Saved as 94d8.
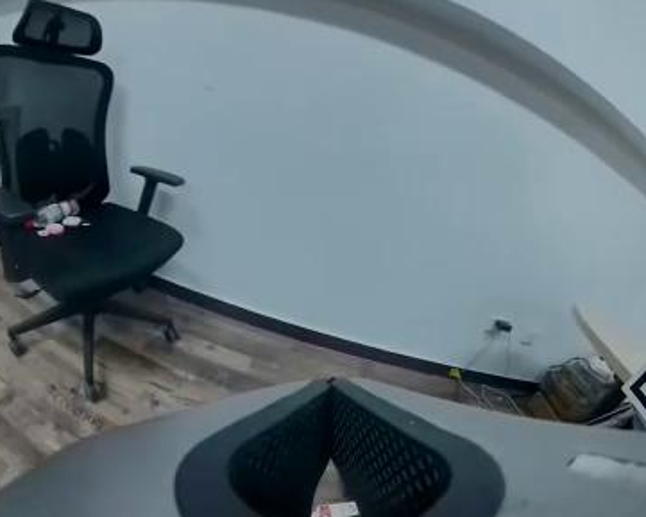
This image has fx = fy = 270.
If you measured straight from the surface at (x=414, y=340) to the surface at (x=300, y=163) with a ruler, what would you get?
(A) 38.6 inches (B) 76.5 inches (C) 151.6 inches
(A)
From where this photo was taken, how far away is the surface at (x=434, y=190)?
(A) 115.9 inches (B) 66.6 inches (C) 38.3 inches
(C)
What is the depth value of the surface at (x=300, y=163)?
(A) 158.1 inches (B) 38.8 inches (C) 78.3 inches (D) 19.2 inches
(B)
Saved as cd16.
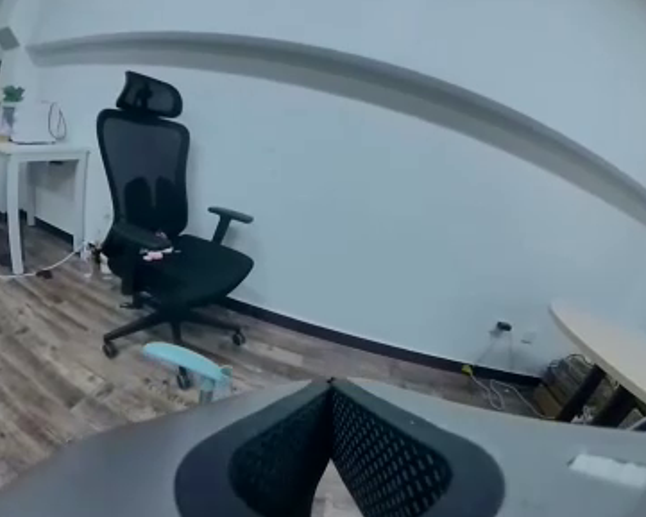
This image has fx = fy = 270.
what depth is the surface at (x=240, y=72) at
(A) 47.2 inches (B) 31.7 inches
(A)
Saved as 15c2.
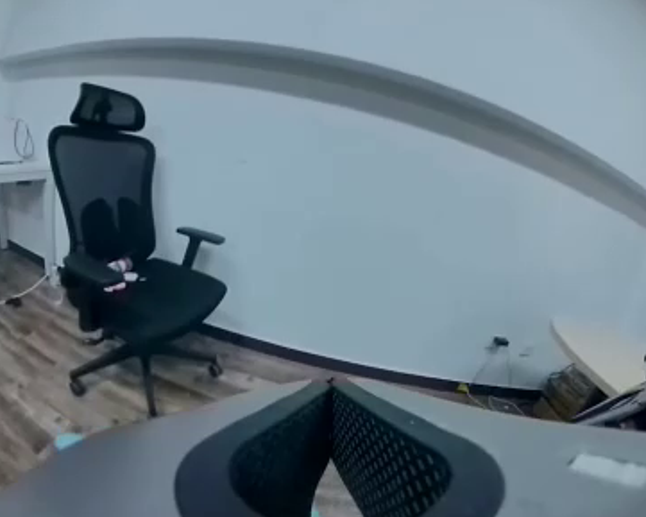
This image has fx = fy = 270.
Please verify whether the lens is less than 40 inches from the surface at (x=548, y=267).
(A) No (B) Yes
(A)
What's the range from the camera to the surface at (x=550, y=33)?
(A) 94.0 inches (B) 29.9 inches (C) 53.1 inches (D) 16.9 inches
(B)
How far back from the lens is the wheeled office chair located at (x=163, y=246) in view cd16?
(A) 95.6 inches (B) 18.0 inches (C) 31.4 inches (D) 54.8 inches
(C)
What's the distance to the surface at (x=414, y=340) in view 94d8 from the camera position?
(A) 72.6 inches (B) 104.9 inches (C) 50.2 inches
(C)
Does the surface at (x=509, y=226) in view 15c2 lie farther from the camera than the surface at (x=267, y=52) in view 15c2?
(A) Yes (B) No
(A)
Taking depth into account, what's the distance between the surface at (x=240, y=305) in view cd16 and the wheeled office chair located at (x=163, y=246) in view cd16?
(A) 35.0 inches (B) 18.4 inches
(A)
